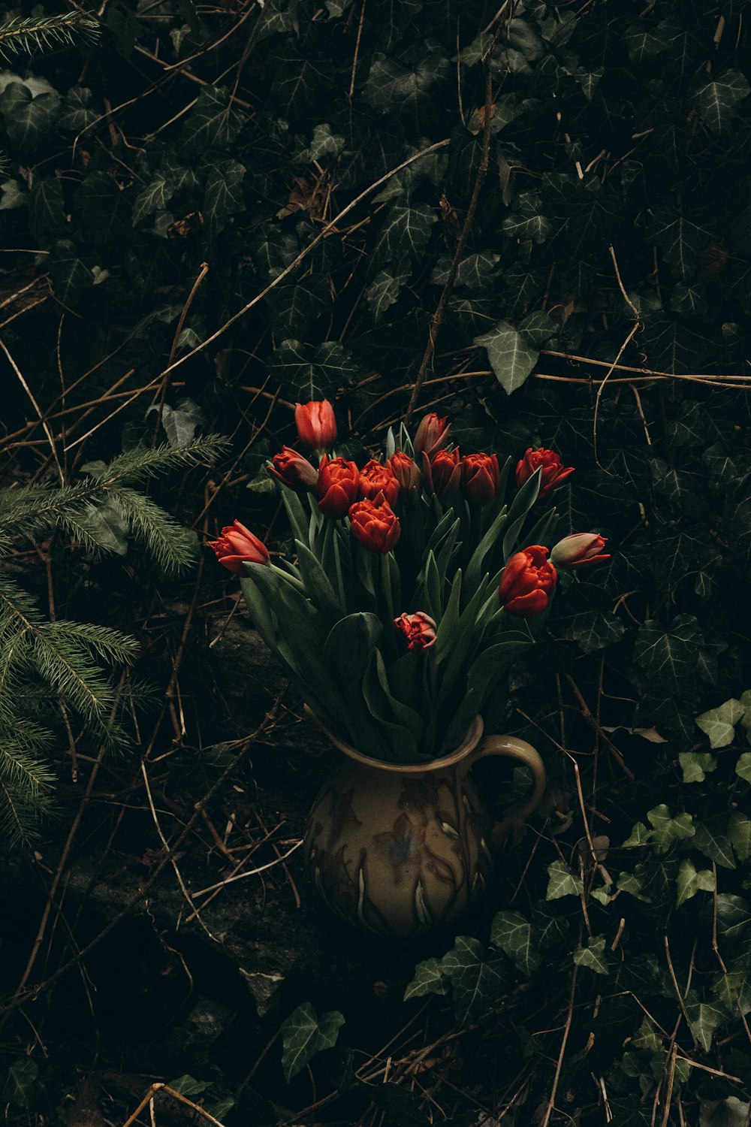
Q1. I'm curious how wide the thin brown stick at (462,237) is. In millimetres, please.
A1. About 6 millimeters.

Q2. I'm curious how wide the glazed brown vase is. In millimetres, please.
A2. About 177 millimeters.

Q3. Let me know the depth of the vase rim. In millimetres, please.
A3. About 1089 millimeters.

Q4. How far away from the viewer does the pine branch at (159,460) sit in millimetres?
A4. About 1182 millimeters.

